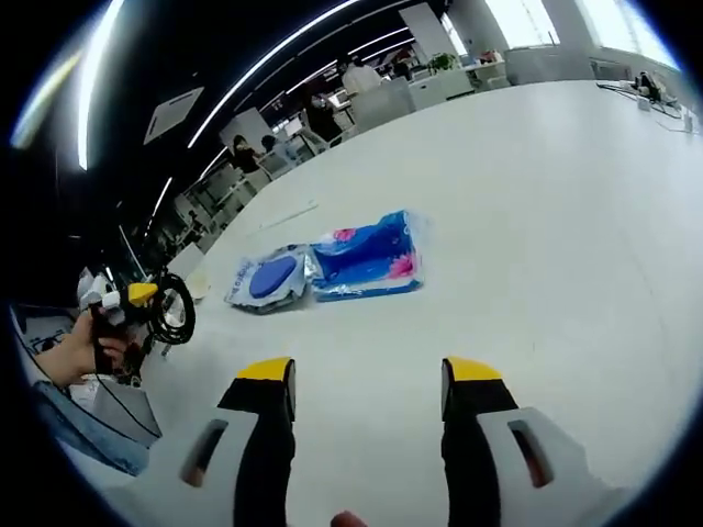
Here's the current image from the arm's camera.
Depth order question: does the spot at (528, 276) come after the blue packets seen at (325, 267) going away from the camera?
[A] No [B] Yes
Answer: [A]
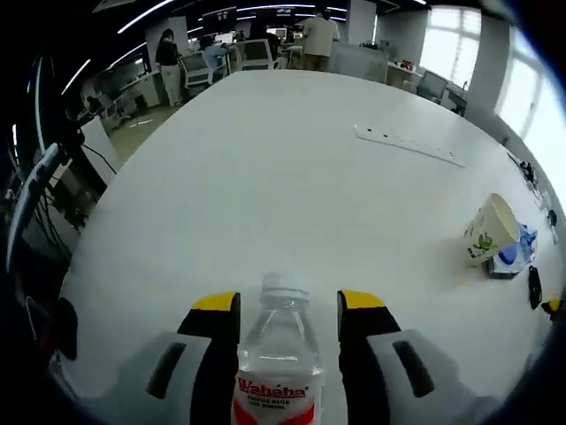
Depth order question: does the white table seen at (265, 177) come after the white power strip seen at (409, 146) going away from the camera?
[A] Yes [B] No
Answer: [B]
